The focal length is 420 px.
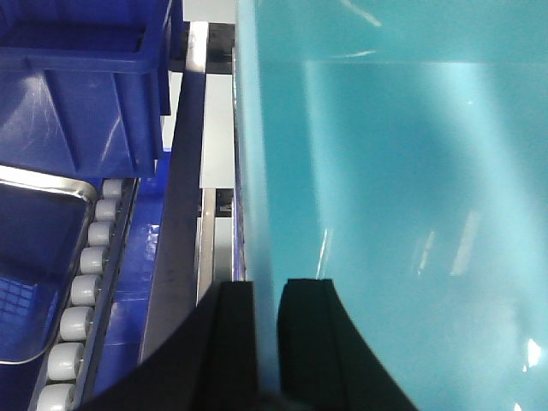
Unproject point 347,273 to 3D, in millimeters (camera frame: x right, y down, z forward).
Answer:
(42, 44, 212)

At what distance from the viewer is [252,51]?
0.159 m

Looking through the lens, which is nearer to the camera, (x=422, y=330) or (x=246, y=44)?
(x=246, y=44)

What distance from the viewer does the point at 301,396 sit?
0.075 m

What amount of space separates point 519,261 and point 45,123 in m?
0.448

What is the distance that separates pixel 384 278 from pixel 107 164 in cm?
37.0

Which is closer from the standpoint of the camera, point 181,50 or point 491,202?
point 491,202

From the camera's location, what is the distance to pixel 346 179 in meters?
0.216

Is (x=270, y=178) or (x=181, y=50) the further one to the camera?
(x=181, y=50)

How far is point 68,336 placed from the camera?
0.404 meters

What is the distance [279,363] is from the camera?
0.086 meters

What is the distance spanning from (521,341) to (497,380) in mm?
23

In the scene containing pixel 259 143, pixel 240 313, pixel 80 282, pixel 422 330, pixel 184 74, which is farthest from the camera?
pixel 184 74

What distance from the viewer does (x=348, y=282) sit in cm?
21.2

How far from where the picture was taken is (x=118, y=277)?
0.490 meters

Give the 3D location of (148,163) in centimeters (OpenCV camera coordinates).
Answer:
(-13.7, -2.8, 50.2)

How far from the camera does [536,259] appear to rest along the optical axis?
0.207 meters

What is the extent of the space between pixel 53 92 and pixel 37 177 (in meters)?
0.174

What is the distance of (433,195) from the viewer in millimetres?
209

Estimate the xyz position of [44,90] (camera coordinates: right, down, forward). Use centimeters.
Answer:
(-21.4, -9.4, 41.4)

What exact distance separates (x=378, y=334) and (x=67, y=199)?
0.454 metres

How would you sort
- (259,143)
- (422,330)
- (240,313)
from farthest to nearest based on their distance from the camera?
(422,330) > (259,143) > (240,313)

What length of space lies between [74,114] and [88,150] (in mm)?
49
